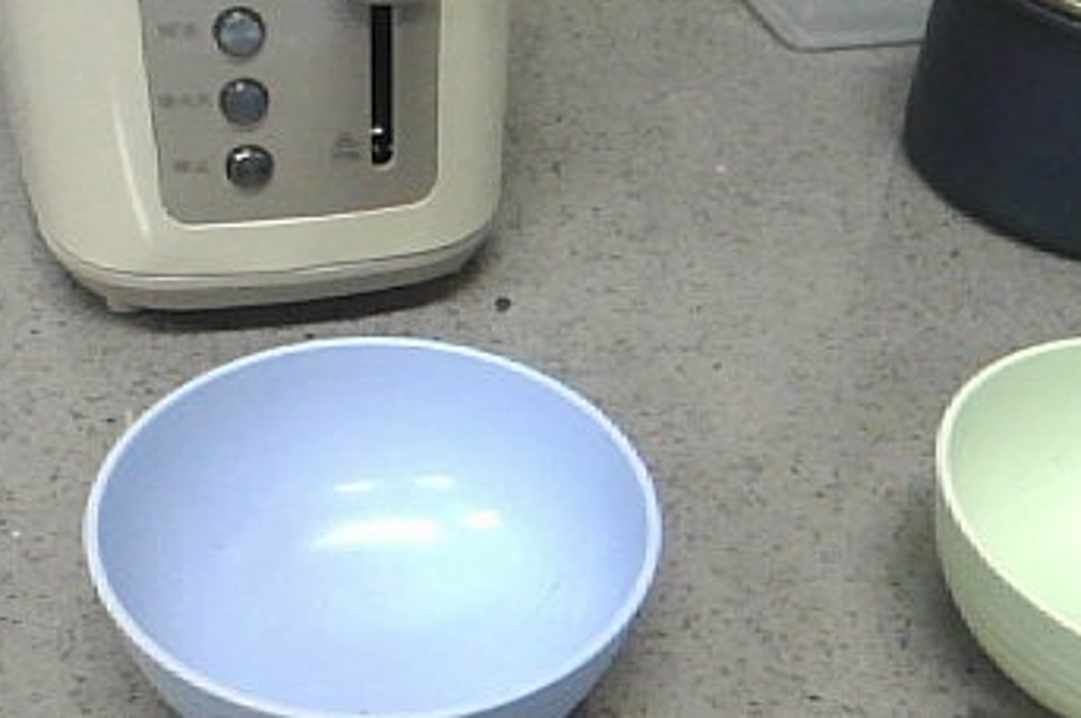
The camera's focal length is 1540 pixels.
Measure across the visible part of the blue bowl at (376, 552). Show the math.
True span: about 12.5 cm
Edges: (89, 563), (657, 563)
Span in the image = 657 - 89 = 568 px
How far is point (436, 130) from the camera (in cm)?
46.0
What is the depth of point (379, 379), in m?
0.405
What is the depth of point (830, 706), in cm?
39.6
